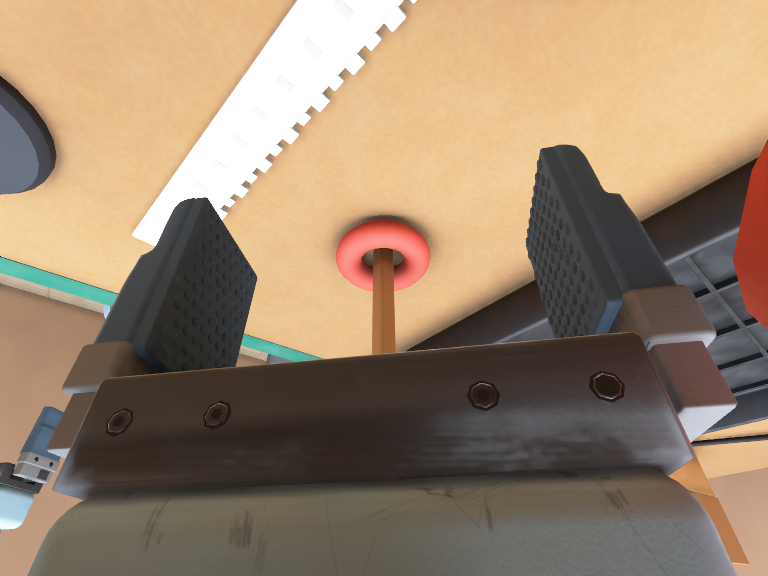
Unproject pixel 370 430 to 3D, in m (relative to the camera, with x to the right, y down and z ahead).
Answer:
(-0.002, 0.021, 0.062)

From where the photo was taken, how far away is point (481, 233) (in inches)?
15.61

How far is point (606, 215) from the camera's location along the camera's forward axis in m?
0.089

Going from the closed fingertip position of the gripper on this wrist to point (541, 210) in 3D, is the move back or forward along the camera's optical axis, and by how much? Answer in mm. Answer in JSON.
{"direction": "back", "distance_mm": 18}

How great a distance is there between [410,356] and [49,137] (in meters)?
0.374

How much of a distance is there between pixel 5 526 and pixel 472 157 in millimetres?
580

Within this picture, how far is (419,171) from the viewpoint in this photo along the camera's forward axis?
1.115ft

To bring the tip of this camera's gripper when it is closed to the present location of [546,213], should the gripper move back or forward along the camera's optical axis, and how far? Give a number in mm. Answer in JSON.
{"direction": "back", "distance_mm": 22}

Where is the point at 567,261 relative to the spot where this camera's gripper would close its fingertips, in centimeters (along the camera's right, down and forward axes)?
(4.5, 1.5, -3.4)

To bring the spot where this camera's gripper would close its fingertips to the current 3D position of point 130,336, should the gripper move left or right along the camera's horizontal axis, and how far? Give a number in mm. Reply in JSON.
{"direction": "left", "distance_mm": 54}

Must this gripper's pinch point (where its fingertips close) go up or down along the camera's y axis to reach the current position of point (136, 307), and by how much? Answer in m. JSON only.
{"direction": "down", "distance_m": 0.025}

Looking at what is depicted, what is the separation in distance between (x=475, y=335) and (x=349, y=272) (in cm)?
17.5

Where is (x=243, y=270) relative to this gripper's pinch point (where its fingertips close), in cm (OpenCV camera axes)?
(-4.5, 1.5, 0.8)

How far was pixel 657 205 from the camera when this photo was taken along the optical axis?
37.0 cm

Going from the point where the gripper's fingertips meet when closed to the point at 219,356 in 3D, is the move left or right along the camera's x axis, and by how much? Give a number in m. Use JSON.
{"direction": "left", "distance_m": 0.045}

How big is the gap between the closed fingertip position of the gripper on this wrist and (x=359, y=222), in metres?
0.259

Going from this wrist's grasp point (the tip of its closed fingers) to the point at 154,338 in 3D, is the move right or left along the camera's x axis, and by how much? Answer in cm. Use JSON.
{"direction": "left", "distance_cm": 4.9}

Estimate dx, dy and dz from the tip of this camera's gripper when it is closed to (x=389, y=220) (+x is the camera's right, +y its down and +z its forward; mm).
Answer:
(7, -41, 244)

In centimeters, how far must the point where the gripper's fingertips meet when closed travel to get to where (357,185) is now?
23.2

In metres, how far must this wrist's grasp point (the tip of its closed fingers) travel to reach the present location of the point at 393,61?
0.192
